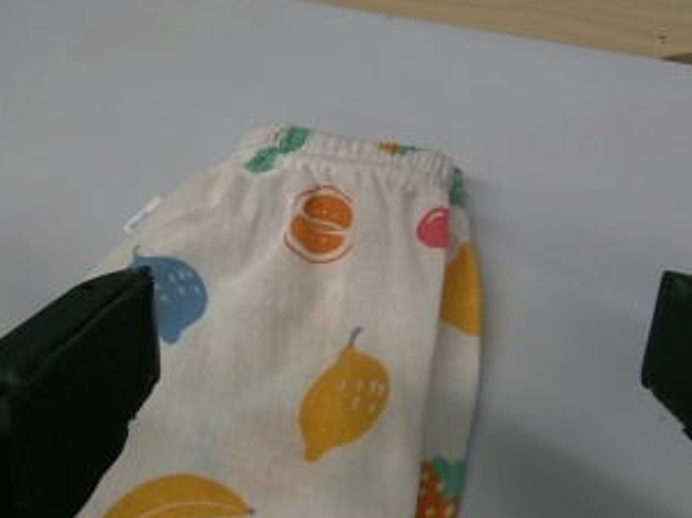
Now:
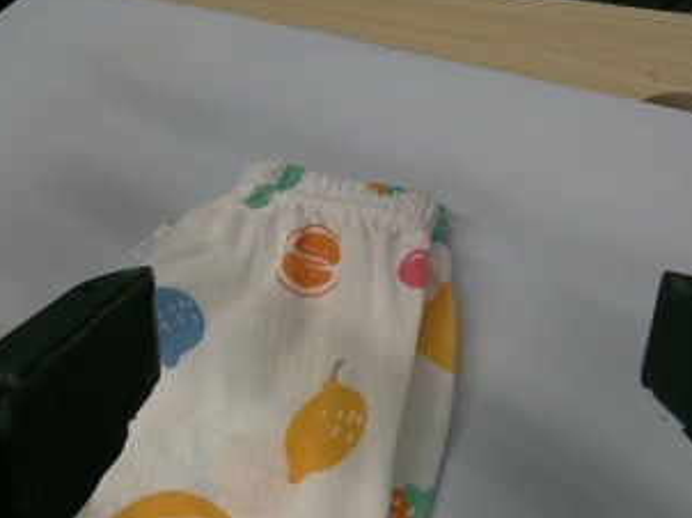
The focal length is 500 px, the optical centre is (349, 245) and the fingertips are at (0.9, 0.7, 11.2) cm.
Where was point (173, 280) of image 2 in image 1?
[171, 249]
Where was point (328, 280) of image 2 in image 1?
[340, 245]
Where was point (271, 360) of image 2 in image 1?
[281, 332]
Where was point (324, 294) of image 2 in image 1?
[336, 260]
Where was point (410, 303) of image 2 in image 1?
[431, 263]
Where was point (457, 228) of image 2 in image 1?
[471, 192]
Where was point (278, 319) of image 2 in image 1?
[287, 287]
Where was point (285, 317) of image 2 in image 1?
[295, 285]
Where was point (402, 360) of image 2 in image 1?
[425, 324]
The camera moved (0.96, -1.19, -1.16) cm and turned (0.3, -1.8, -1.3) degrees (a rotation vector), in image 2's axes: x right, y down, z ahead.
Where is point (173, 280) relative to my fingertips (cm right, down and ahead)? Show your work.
Match in image 1: (171, 249)
Lens distortion: small
With the camera's turn undone = (171, 249) rotated by (-0.3, 1.8, 1.3) degrees = (188, 248)
Disparity in y = 248 - 280 = -32 px
Pixels from centre = 248 - 245 = 3 px
Depth = (focal length * move down - pixels from centre * move ahead) / disparity = (500 * (-1.19) - 3 * (-1.16)) / (-32) = (-595 - (-3.48)) / (-32) = -591.52 / (-32) = 18.5 cm
Right of the camera = (x - centre x) * depth / focal length = (173 - 349) * 18.5 / 500 = -6.5 cm
Down from the camera = (y - centre y) * depth / focal length = (280 - 245) * 18.5 / 500 = 1.3 cm
From the fingertips = (right, down, depth) - fingertips = (-6.5, 1.3, 18.5) - (0.9, 0.7, 11.2) = (-7.4, 0.6, 7.3) cm
If I closed now, would that point be between the fingertips? no
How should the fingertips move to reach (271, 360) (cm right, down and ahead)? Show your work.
Match in image 1: (281, 332)
Lens distortion: small
With the camera's turn undone = (281, 332) rotated by (-0.3, 1.8, 1.3) degrees = (295, 333)
Disparity in y = 333 - 360 = -27 px
Pixels from centre = 333 - 245 = 88 px
Depth = (focal length * move down - pixels from centre * move ahead) / disparity = (500 * (-1.19) - 88 * (-1.16)) / (-27) = (-595 - (-102.08)) / (-27) = -492.92 / (-27) = 18.3 cm
Right of the camera = (x - centre x) * depth / focal length = (271 - 349) * 18.3 / 500 = -2.9 cm
Down from the camera = (y - centre y) * depth / focal length = (360 - 245) * 18.3 / 500 = 4.2 cm
From the fingertips = (right, down, depth) - fingertips = (-2.9, 4.2, 18.3) - (0.9, 0.7, 11.2) = (-3.8, 3.5, 7.1) cm
If I closed now, would that point be between the fingertips? no
